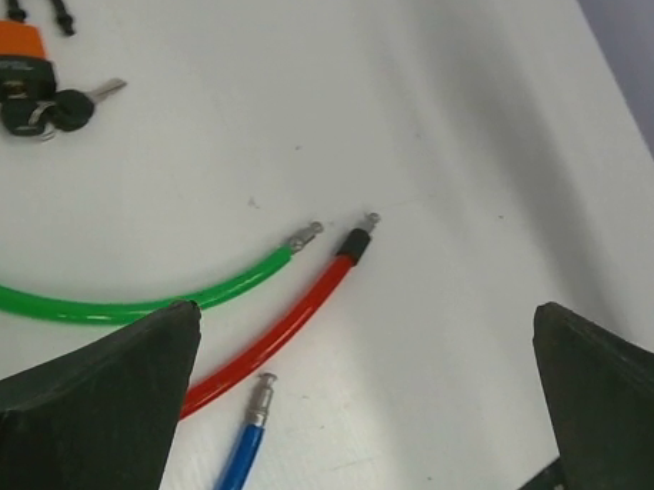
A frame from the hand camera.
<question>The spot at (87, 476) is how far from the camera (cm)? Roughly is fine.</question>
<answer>Depth: 10 cm.</answer>
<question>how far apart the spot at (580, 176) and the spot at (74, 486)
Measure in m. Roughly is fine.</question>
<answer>It comes to 0.58 m.</answer>
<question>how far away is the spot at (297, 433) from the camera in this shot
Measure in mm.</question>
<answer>It's about 349 mm away.</answer>
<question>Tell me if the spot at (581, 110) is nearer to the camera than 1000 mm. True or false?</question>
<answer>True.</answer>
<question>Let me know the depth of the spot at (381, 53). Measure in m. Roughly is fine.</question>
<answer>Roughly 0.49 m from the viewpoint.</answer>
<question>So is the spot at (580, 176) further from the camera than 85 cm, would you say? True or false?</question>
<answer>False.</answer>
